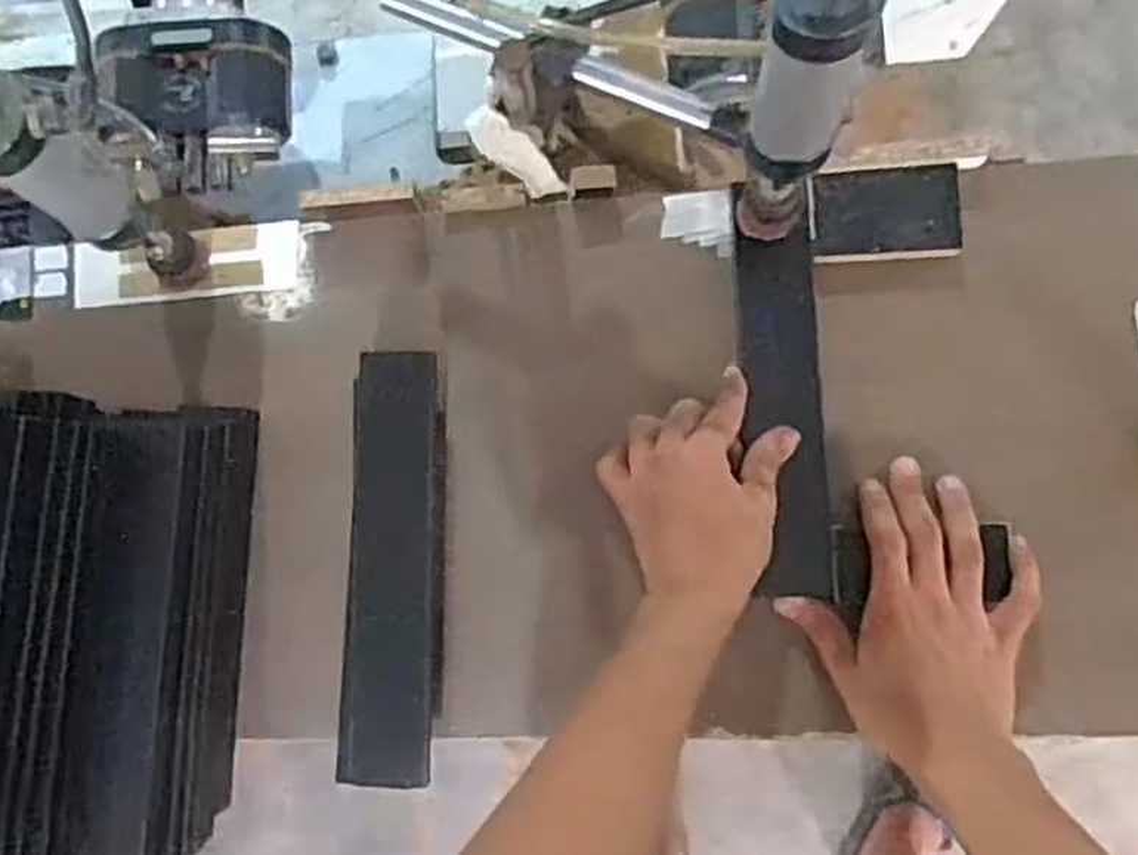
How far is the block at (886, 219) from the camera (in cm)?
64.5
